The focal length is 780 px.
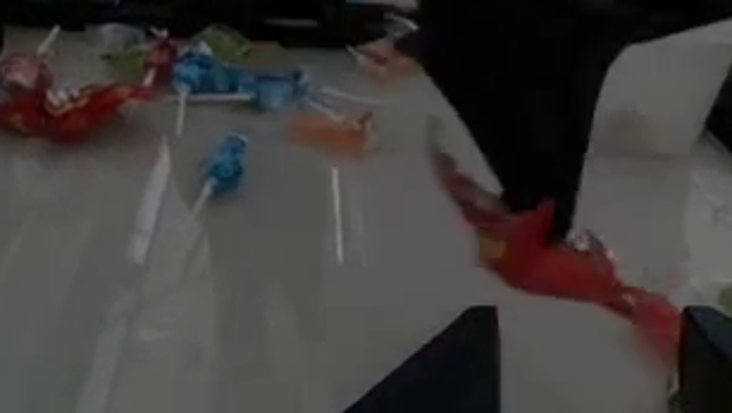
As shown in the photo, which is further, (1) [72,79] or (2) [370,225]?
(1) [72,79]

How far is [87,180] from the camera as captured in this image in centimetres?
42.5

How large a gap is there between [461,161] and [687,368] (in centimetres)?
38.1

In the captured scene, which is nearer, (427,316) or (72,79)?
(427,316)

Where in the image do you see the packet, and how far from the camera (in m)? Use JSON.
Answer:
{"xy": [549, 256], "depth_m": 0.239}

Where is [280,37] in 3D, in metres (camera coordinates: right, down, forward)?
(-0.061, -0.127, 0.606)

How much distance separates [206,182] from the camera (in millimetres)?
419

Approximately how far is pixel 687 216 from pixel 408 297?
0.620ft

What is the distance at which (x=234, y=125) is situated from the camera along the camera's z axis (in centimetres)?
48.9

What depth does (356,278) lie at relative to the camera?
1.204ft

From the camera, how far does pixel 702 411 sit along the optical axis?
88 millimetres

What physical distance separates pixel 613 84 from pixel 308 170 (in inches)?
7.42

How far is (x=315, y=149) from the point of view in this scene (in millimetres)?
470

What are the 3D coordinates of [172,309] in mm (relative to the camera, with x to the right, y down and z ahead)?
(-77, 42, 342)

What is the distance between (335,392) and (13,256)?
0.159m

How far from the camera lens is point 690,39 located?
0.430 metres

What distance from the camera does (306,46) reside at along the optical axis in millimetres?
608

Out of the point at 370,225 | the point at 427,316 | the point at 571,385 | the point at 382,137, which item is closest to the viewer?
the point at 571,385
